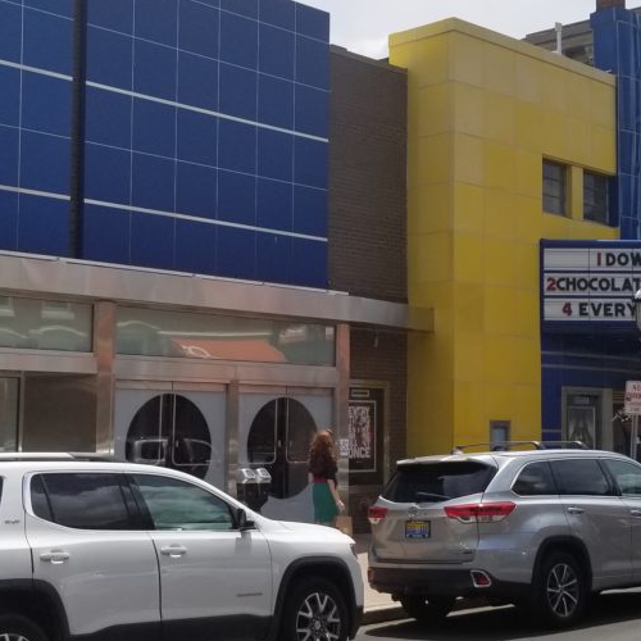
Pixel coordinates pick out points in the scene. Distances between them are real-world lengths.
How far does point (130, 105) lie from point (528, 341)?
329 inches

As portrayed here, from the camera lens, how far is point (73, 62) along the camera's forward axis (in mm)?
18263

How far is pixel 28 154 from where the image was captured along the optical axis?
17530mm

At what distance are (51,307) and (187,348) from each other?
7.39 ft

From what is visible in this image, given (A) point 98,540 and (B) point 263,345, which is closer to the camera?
(A) point 98,540

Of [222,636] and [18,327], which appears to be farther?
[18,327]

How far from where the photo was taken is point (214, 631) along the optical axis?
33.4 ft

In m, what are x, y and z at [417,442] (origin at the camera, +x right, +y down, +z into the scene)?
(1.58, 2.00, 22.42)

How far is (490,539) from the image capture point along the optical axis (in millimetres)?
12911

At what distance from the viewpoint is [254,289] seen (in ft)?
64.9

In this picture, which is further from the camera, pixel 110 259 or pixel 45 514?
pixel 110 259

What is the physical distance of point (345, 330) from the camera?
21.1 meters

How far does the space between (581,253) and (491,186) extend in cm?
202

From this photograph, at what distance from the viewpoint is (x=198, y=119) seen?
19.7 meters

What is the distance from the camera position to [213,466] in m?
19.6

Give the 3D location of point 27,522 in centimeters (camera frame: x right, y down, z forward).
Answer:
(-196, 136, 938)

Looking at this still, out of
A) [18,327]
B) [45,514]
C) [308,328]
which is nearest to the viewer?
[45,514]

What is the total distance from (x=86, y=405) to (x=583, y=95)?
38.2ft

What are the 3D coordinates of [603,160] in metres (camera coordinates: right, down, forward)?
(5.23, -2.96, 25.22)

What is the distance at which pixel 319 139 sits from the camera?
2130cm

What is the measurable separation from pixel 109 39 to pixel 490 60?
732 cm

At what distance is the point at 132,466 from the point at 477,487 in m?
4.13

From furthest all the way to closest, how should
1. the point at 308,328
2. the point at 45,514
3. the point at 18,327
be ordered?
the point at 308,328 > the point at 18,327 > the point at 45,514
